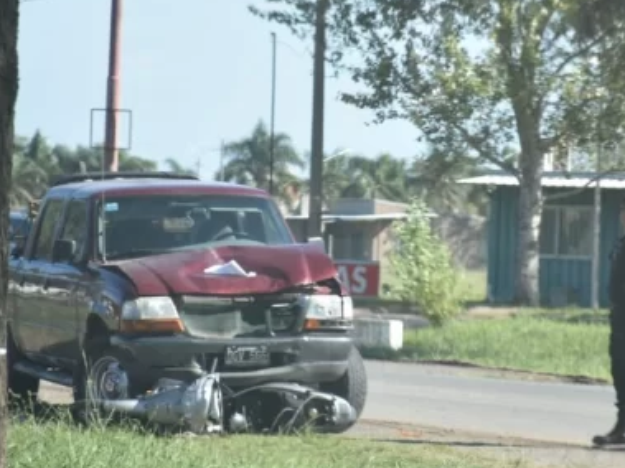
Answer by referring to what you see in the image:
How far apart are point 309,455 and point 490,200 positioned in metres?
37.3

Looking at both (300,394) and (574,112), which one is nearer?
(300,394)

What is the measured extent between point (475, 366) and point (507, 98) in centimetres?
1341

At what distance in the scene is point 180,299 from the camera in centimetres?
1323

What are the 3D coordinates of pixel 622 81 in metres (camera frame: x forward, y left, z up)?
(34.67, -6.10, 3.00)

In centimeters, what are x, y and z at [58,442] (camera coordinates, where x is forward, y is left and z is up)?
(1107, 158, -130)

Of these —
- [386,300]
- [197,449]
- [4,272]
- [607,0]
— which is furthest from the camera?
[386,300]

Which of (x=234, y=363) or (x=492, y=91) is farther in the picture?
(x=492, y=91)

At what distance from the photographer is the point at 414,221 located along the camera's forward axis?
32987 mm

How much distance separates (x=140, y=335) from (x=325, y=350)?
56.3 inches

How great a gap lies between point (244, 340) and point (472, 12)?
23.6 m

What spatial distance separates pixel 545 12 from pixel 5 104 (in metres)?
28.7

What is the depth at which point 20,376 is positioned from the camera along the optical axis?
52.4 feet

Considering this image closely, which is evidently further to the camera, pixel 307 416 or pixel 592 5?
pixel 592 5

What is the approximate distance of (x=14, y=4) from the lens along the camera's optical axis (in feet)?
24.1

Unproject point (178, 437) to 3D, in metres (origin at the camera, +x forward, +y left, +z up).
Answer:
(12.44, 0.94, -1.43)

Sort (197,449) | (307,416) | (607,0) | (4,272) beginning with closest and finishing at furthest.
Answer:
(4,272) → (197,449) → (307,416) → (607,0)

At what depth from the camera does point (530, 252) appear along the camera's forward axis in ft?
135

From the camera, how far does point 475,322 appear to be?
32.3 m

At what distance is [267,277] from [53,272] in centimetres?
212

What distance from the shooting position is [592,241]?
47656mm

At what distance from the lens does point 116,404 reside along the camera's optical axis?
1280cm

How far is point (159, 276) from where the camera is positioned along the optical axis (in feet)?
43.6
